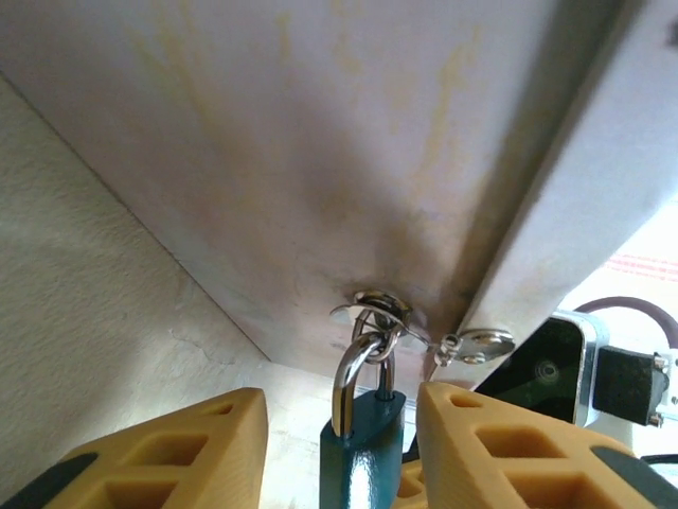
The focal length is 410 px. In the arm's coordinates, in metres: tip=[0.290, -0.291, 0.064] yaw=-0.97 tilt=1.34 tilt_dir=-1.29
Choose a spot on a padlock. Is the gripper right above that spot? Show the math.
Padlock: at (366, 467)
Going straight down, the gripper lands at: (338, 402)
Offset right in the image ≈ -0.012 m, after correcting for the viewing angle (in raw pixels, the point is right of the landing spot)
Offset up in the image ≈ 0.000 m
Image right, in the arm's axes = (cos(yaw), sin(yaw)) = (cos(-0.97), sin(-0.97)) = (0.565, -0.825)
Image up, in the arm's axes = (-sin(yaw), cos(yaw)) = (0.825, 0.565)
Move = offset right × image right + offset up × image up = -0.012 × (0.565, -0.825) + 0.000 × (0.825, 0.565) = (-0.007, 0.010) m
New position = tip + move = (0.290, -0.291) + (-0.007, 0.010) = (0.283, -0.281) m
Length of the move = √((-0.007)² + 0.010²) = 0.012 m
Lined up (within 0.02 m)? 0.012 < 0.02, so yes
